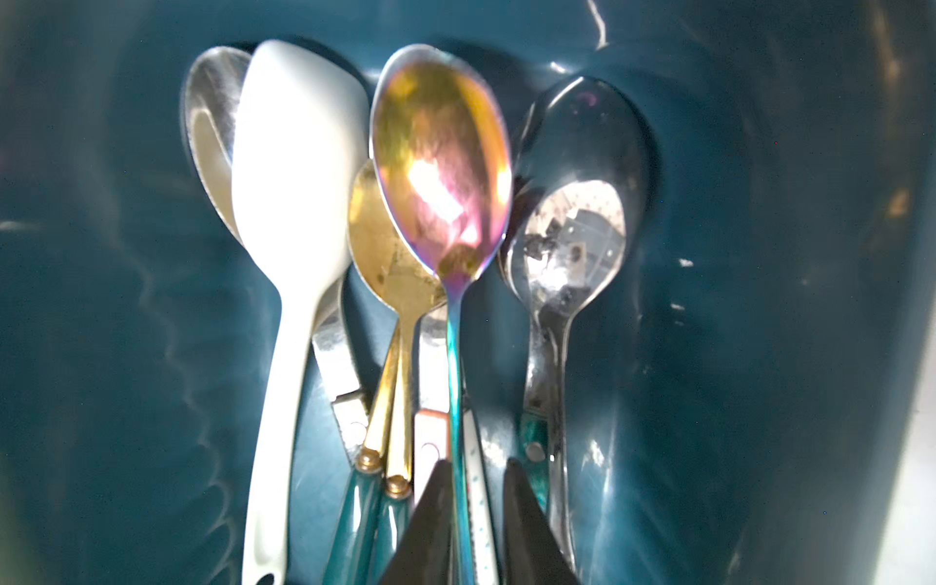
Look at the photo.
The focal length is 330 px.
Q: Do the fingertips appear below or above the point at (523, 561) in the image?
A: The fingertips appear above the point at (523, 561) in the image.
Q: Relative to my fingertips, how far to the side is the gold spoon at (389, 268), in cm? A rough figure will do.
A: Laterally, the gold spoon at (389, 268) lies away from the gripper tips by 2 cm to the left.
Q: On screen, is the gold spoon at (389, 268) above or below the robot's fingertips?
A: In the 2D image, the gold spoon at (389, 268) is above the robot's fingertips.
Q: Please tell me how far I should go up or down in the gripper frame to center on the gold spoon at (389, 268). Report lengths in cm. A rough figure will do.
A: The TCP, moving up or down in the tool frame to center on the gold spoon at (389, 268), needs to go 5 cm up.
